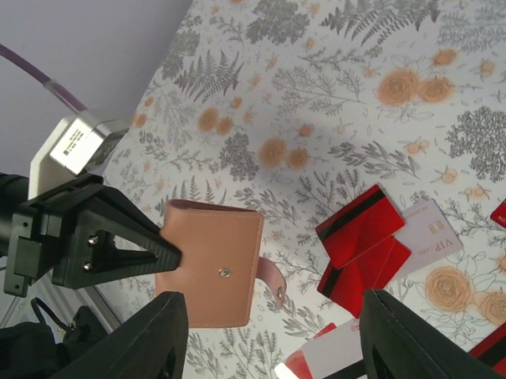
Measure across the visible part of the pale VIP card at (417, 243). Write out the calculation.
Real size ≈ 5.4 cm
Opposite edges: (402, 213), (428, 264)
Apparent size = √((428 − 402)² + (264 − 213)²) = 57 px
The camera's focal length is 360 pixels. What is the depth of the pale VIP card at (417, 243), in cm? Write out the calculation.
Distance = focal length × real size ÷ apparent size = 360 × 5.4 ÷ 57 = 34.1 cm
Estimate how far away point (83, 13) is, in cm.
61.5
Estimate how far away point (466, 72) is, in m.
0.368
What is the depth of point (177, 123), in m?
0.604
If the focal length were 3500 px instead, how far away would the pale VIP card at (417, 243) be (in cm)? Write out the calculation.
Distance = focal length × real size ÷ apparent size = 3500 × 5.4 ÷ 57 = 331.6 cm
